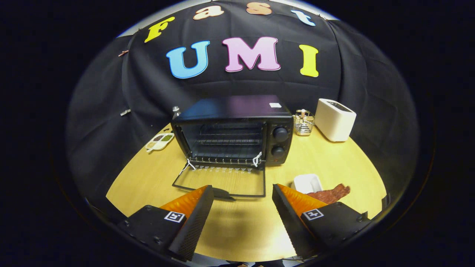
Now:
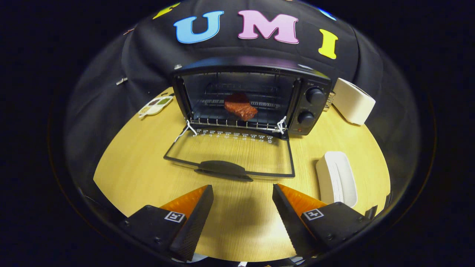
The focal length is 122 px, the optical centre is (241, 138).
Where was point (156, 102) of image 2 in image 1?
[160, 138]
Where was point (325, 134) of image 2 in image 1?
[303, 159]
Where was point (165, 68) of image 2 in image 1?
[164, 104]
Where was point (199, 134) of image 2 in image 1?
[197, 169]
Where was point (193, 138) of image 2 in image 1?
[193, 172]
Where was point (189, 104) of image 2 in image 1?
[188, 145]
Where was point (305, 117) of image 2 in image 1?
[277, 151]
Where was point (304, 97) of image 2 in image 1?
[271, 136]
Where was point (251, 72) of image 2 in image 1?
[227, 123]
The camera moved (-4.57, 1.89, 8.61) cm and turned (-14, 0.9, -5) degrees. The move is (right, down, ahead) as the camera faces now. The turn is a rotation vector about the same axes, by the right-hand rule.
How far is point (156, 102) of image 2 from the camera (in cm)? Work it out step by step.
In image 1: (160, 138)
Lens distortion: too large to triangulate
Depth ≈ 45.5 cm
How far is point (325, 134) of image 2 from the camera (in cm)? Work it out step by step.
In image 1: (303, 159)
Lens distortion: too large to triangulate
Depth ≈ 30.2 cm
